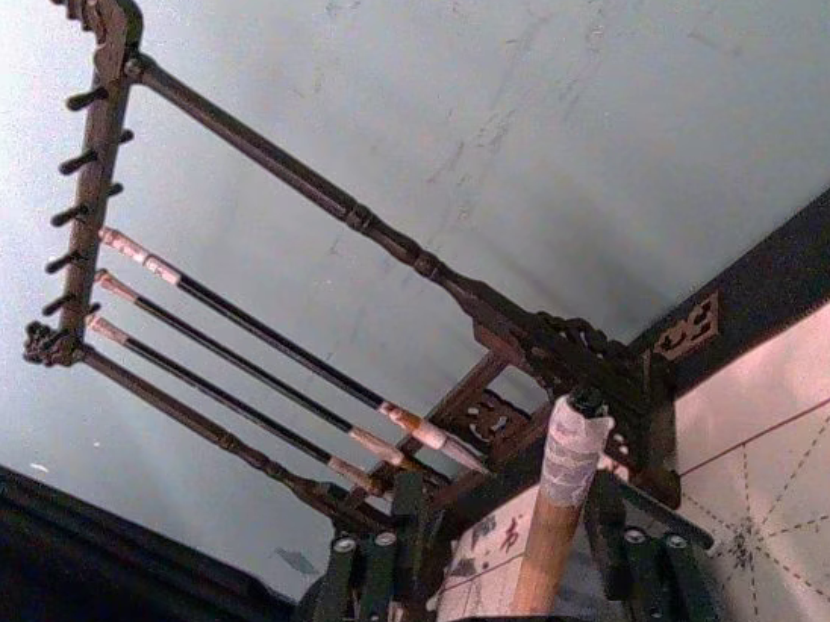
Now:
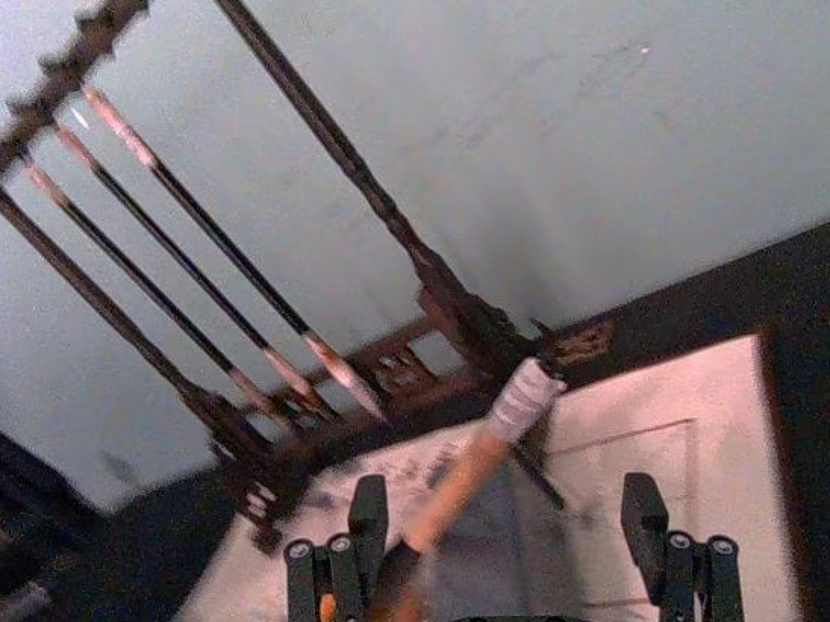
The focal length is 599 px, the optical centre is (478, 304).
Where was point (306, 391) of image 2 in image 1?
[403, 461]
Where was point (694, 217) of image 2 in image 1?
[777, 139]
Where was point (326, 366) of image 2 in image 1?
[410, 433]
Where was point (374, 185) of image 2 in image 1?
[388, 231]
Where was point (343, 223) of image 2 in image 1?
[400, 274]
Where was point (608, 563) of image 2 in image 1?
[780, 613]
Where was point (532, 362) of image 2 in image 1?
[562, 402]
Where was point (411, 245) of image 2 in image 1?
[448, 282]
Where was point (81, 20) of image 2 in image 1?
[66, 168]
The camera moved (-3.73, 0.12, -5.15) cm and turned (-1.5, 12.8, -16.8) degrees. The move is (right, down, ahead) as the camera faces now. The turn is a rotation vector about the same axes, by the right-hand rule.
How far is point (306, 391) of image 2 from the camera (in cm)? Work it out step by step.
In image 1: (403, 461)
Lens distortion: small
Without the rotation = (403, 461) rotated by (1.5, -12.8, 16.8) degrees = (220, 404)
Parallax in x = 220 − 306 = -86 px
Pixels from centre = 220 − 478 = -258 px
Depth = (focal length × move right − pixels from centre × move ahead) ÷ parallax = (599 × (-3.73) − (-258) × (-5.15)) ÷ (-86) = (-2234.27 − 1328.7) ÷ (-86) = -3562.97 ÷ (-86) = 41.4 cm
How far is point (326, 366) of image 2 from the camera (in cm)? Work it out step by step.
In image 1: (410, 433)
Lens distortion: small
Without the rotation = (410, 433) rotated by (1.5, -12.8, 16.8) degrees = (236, 377)
Parallax in x = 236 − 326 = -90 px
Pixels from centre = 236 − 478 = -242 px
Depth = (focal length × move right − pixels from centre × move ahead) ÷ parallax = (599 × (-3.73) − (-242) × (-5.15)) ÷ (-90) = (-2234.27 − 1246.3) ÷ (-90) = -3480.57 ÷ (-90) = 38.7 cm
